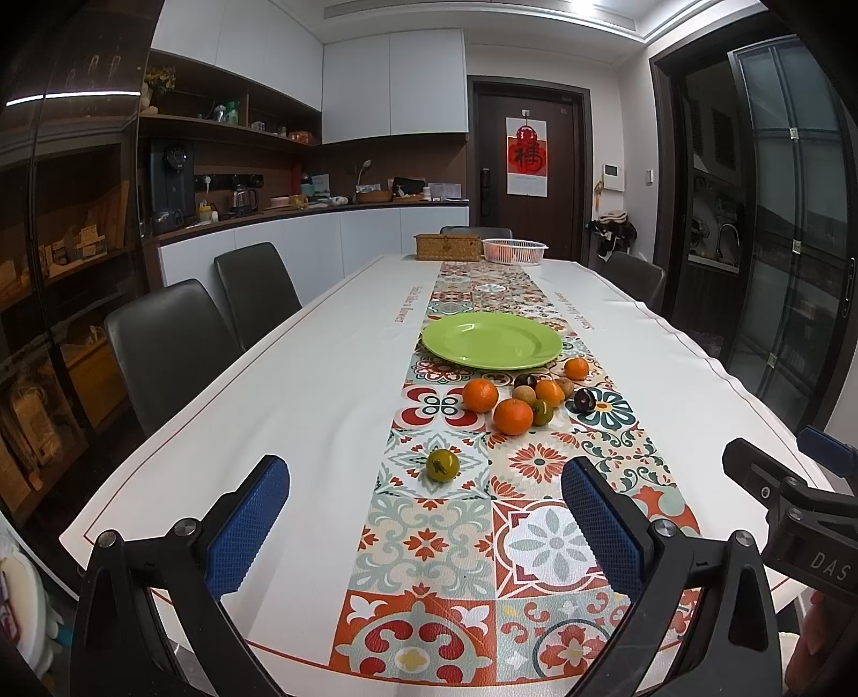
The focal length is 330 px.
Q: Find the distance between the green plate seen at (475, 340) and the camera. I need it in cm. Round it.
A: About 54 cm.
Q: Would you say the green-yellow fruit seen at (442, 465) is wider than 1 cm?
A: Yes.
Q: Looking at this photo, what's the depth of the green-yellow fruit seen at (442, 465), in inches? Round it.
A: The green-yellow fruit seen at (442, 465) sits about 10 in away.
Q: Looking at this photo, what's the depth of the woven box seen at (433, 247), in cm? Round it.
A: 124 cm.
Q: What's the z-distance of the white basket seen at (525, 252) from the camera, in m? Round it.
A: I'd estimate 1.19 m.
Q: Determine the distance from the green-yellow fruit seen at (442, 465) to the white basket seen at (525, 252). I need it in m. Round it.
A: roughly 1.12 m
